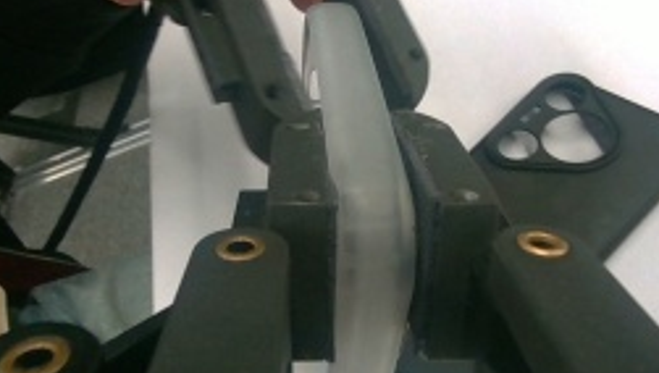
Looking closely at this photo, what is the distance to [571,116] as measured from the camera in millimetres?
272

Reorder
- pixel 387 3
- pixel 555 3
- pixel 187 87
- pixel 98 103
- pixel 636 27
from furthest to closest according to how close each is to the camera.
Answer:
1. pixel 98 103
2. pixel 187 87
3. pixel 555 3
4. pixel 636 27
5. pixel 387 3

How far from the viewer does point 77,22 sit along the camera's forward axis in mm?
243

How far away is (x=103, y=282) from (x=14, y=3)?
0.196 meters

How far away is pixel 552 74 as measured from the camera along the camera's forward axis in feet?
0.930

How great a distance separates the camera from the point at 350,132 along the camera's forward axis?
0.310ft

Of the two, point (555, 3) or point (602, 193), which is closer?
point (602, 193)

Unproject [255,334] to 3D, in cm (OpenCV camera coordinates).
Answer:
(-0.8, 1.5, 5.8)

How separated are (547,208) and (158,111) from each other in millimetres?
255

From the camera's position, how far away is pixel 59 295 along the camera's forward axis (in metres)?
0.376

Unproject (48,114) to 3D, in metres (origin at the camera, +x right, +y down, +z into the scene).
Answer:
(-0.729, -0.188, 1.455)

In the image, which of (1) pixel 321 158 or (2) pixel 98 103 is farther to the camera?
(2) pixel 98 103

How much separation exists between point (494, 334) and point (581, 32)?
28.1cm

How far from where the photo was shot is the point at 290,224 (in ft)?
0.250

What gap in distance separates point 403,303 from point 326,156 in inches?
1.01

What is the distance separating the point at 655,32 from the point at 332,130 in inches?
10.56

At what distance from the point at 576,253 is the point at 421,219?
2.1cm

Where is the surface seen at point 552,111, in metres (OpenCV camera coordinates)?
(0.104, -0.035, 0.269)

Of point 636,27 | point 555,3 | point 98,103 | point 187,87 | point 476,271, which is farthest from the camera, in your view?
point 98,103

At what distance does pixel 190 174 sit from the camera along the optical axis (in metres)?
0.336

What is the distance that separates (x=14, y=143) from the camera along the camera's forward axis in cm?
158.1

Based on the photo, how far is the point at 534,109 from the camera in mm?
273

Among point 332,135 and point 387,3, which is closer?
point 332,135
